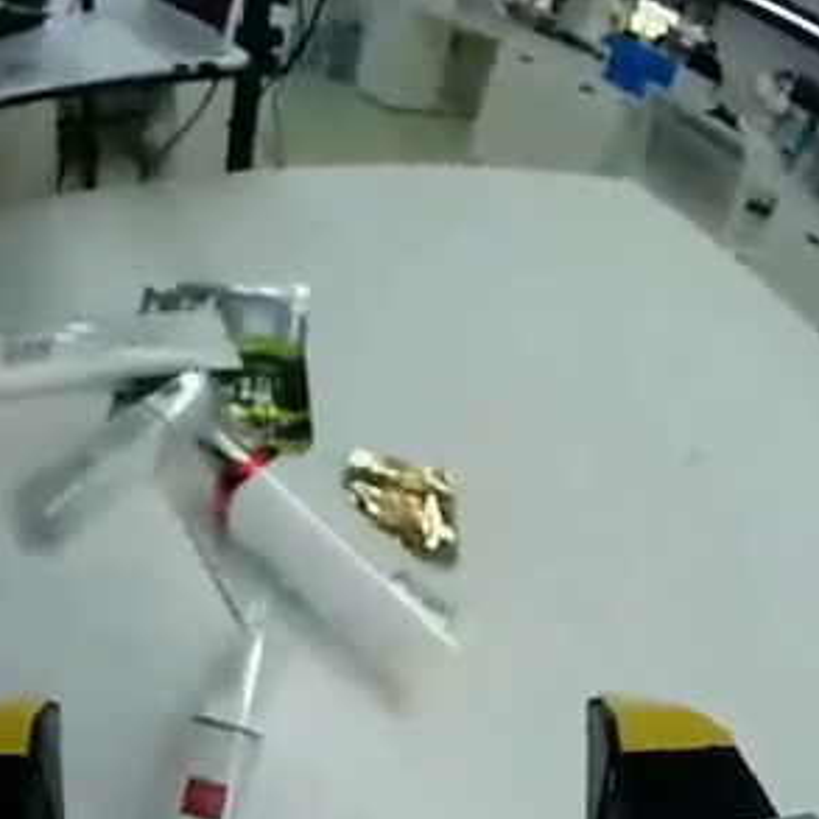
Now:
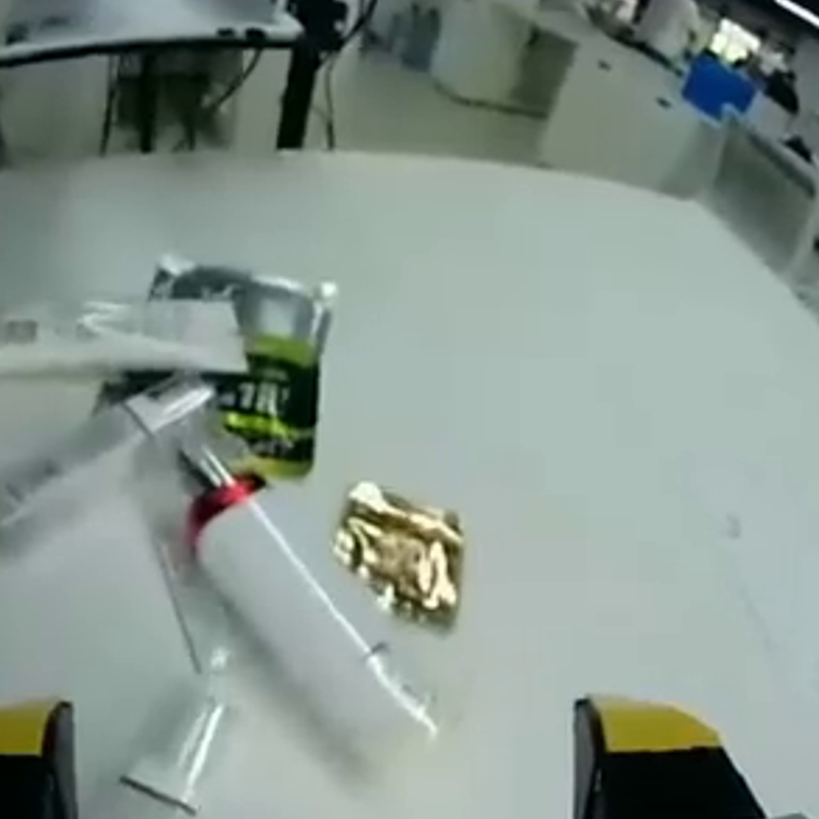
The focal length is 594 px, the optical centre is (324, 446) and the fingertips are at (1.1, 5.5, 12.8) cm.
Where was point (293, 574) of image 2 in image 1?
[314, 530]
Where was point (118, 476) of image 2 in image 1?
[146, 463]
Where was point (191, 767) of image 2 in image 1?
[245, 702]
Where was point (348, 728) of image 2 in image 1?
[377, 653]
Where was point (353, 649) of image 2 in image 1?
[378, 578]
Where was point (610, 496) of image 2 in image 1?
[578, 443]
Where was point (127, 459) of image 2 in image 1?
[152, 448]
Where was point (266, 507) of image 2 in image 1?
[280, 477]
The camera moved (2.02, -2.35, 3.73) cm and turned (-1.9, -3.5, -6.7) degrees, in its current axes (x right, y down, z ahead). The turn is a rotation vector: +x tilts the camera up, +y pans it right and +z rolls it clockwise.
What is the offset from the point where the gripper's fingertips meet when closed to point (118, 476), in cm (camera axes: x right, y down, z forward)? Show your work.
Same point in image 1: (146, 463)
Lens distortion: small
With the camera's turn undone = (146, 463) rotated by (1.9, 3.5, 6.7) degrees = (185, 425)
Disparity in x = 185 - 118 = 67 px
Pixels from centre = 185 - 324 = -139 px
Depth = (focal length × move right - pixels from centre × move ahead) / disparity = (594 × 2.02 - (-139) × 3.73) / 67 = (1199.88 - (-518.47)) / 67 = 1718.35 / 67 = 25.6 cm
Right of the camera ≈ -9.3 cm
Down from the camera ≈ 1.4 cm
Offset = (right, down, depth) - fingertips = (-9.3, 1.4, 25.6) - (1.1, 5.5, 12.8) = (-10.4, -4.1, 12.8) cm
Between the fingers? no
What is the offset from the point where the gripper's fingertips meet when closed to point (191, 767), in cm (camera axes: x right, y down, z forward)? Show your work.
Same point in image 1: (245, 702)
Lens distortion: too large to triangulate
Depth ≈ 17.9 cm
Right of the camera ≈ -4.6 cm
Down from the camera ≈ 11.0 cm
Offset = (right, down, depth) - fingertips = (-4.6, 11.0, 17.9) - (1.1, 5.5, 12.8) = (-5.7, 5.5, 5.1) cm
Between the fingers? no
